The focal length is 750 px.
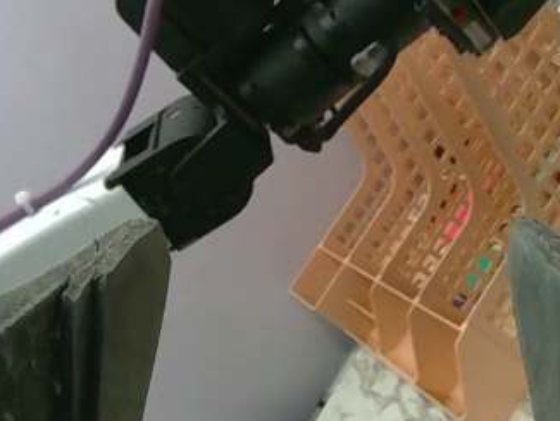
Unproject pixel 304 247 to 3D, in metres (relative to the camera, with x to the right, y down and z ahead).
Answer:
(0.031, 0.043, 0.908)

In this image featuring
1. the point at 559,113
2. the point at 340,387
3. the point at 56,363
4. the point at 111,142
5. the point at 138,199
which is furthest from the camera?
the point at 340,387

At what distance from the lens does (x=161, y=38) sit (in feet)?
1.265

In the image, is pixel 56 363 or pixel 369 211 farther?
pixel 369 211

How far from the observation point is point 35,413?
0.095 meters

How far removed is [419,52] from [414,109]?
0.326 feet

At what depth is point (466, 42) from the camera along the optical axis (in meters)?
0.363

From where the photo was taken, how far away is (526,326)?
0.428ft

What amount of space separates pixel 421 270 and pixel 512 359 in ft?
0.545

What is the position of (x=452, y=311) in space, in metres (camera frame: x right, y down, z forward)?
(0.161, 0.093, 0.691)

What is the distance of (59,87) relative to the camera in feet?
2.598

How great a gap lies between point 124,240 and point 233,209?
0.283 m

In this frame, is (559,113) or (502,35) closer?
(502,35)

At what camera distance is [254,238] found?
0.884 metres

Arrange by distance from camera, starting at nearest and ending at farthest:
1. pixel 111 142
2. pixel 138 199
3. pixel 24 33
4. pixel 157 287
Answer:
pixel 157 287 → pixel 138 199 → pixel 111 142 → pixel 24 33

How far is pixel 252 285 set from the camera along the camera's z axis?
89.1 cm

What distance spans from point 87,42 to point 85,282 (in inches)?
28.76

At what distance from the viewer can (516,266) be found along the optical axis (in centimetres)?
13.8

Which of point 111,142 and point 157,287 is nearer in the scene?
point 157,287

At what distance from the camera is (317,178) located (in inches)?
35.59

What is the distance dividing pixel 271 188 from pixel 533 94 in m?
0.369

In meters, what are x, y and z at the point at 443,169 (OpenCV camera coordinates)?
(0.169, -0.042, 0.758)

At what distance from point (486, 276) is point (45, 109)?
0.474 metres
